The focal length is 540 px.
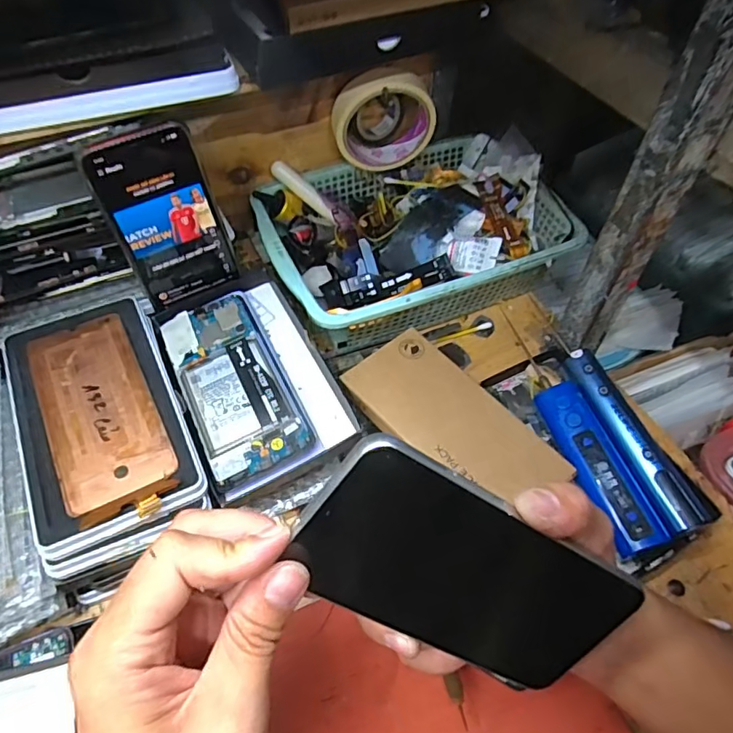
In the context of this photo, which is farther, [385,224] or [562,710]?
[385,224]

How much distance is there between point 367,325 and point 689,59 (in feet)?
0.892

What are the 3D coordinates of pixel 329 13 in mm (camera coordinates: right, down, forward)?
(-24, -232, 352)

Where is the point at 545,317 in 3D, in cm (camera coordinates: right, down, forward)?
(17.1, -4.7, 51.2)

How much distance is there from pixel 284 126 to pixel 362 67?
0.084m

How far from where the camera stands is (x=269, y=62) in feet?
1.430

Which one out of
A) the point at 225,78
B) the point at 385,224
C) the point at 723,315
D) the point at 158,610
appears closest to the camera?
the point at 158,610

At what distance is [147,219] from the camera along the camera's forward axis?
39.1 centimetres

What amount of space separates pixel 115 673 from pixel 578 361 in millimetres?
380

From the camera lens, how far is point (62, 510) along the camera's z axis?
1.080 feet

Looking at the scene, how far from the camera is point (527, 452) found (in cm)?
39.3

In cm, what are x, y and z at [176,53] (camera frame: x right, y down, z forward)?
(-11.8, -19.4, 33.3)

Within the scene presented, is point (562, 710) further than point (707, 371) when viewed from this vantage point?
No

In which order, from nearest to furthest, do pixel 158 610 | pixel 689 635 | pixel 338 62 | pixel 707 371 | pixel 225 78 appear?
pixel 158 610 → pixel 689 635 → pixel 225 78 → pixel 338 62 → pixel 707 371

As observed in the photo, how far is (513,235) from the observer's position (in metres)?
0.506

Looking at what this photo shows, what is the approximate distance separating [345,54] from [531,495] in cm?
40.3

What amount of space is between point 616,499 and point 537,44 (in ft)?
1.134

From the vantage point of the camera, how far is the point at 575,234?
18.86 inches

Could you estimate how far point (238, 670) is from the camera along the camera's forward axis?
19.7cm

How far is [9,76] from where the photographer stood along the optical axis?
306mm

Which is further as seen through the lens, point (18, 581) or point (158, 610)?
point (18, 581)

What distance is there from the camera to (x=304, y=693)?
0.331m

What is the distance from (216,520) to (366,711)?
0.613 feet
